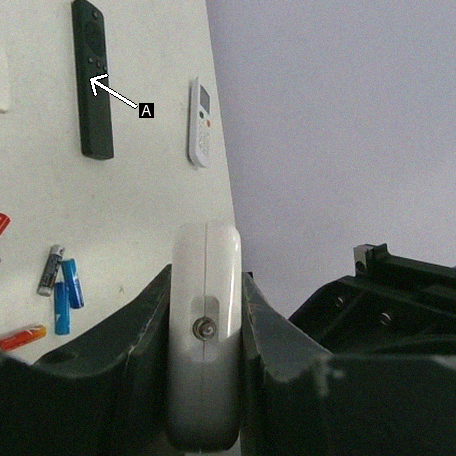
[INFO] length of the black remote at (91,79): 0.15 meters
